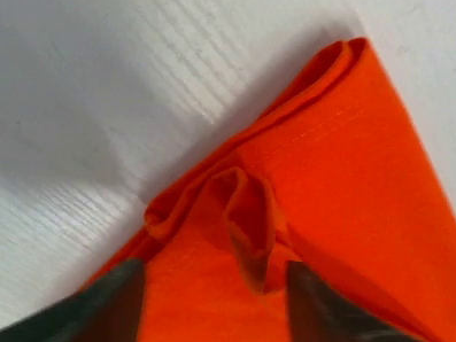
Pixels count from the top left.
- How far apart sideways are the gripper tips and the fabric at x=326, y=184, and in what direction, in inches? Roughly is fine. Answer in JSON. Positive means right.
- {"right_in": 2}
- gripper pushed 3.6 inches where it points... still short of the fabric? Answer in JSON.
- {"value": false}
